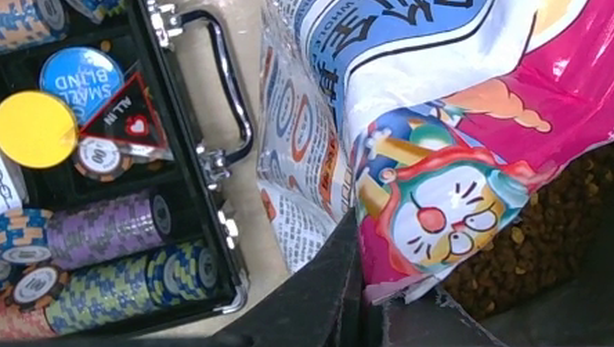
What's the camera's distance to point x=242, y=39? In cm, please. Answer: Roughly 40.5cm.
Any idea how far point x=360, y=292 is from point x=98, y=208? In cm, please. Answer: I get 34.7cm.
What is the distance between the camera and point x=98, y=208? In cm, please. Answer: The depth is 41.3cm.
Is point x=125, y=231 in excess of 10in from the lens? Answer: yes
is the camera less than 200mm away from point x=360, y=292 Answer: yes
